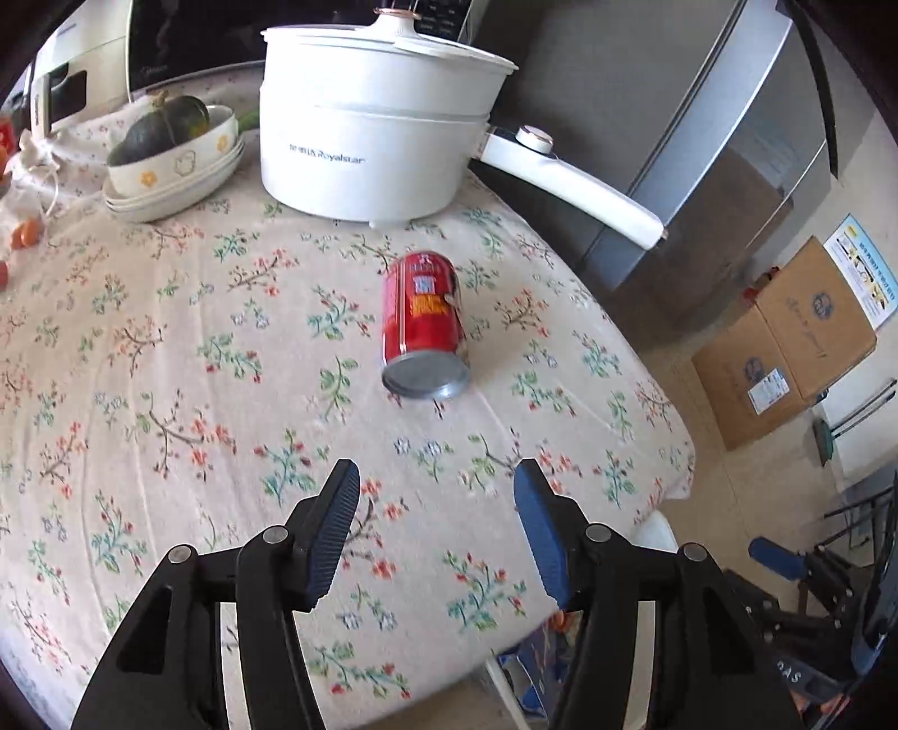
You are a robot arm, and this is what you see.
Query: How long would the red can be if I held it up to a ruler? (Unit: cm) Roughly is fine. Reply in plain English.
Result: 10 centimetres or so.
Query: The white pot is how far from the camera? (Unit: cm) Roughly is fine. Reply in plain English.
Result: Approximately 19 centimetres.
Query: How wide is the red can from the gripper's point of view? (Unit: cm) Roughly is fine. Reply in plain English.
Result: I'd say 4 centimetres.
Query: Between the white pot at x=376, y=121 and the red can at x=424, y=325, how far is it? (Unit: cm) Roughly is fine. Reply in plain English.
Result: Roughly 16 centimetres.
